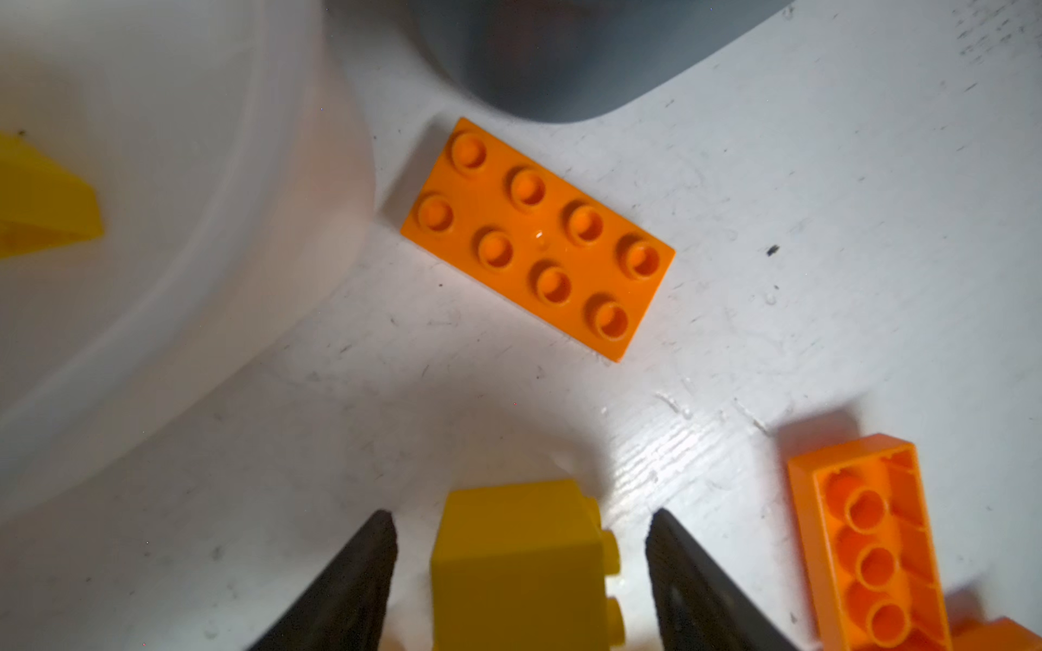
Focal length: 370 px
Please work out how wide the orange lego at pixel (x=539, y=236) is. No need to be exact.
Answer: 0.03 metres.
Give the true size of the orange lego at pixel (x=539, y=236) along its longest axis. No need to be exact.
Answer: 0.06 metres.
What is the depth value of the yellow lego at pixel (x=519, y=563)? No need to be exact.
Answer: 0.08 metres.
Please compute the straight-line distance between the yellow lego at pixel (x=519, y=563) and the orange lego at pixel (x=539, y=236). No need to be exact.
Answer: 0.07 metres.
